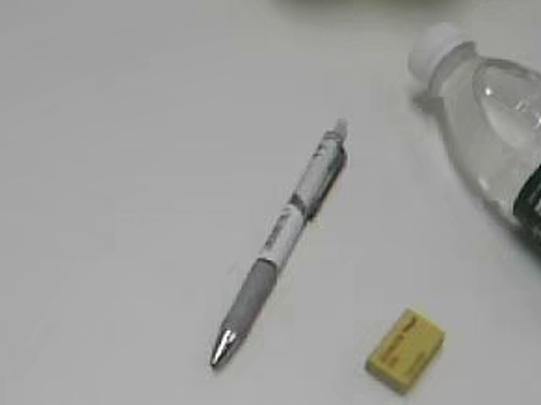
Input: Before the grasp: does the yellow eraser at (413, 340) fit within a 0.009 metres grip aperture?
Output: No.
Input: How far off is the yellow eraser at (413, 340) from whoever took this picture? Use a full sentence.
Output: The camera sees the yellow eraser at (413, 340) at a depth of 0.397 metres.
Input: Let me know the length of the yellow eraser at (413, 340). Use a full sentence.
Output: Along its longest axis, the yellow eraser at (413, 340) measures 0.034 metres.
